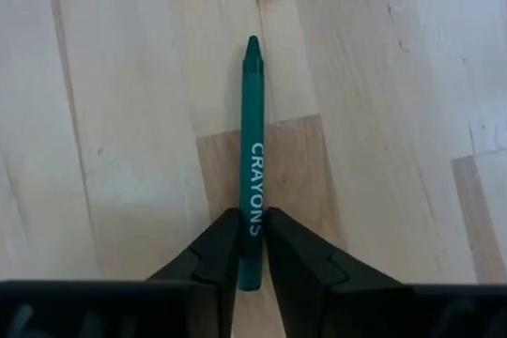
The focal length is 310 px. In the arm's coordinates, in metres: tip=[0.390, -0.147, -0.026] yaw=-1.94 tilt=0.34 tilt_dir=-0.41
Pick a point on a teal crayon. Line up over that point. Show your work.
Teal crayon: at (253, 101)
Spot straight below the gripper: (254, 225)
Gap right in the picture: about -0.003 m
Gap up in the picture: about 0.038 m
Picture right, in the arm's axes = (cos(yaw), sin(yaw)) = (cos(-1.94), sin(-1.94)) = (-0.361, -0.933)
Picture up, in the arm's axes = (-sin(yaw), cos(yaw)) = (0.933, -0.361)
Move = gap right * picture right + gap up * picture up = -0.003 * (-0.361, -0.933) + 0.038 * (0.933, -0.361) = (0.037, -0.011) m
Target = tip + move = (0.390, -0.147) + (0.037, -0.011) = (0.427, -0.158) m
Distance to move = sqrt(0.037^2 + (-0.011)^2) = 0.039 m
Already lined up (within 0.02 m)? 0.039 >= 0.02, so no
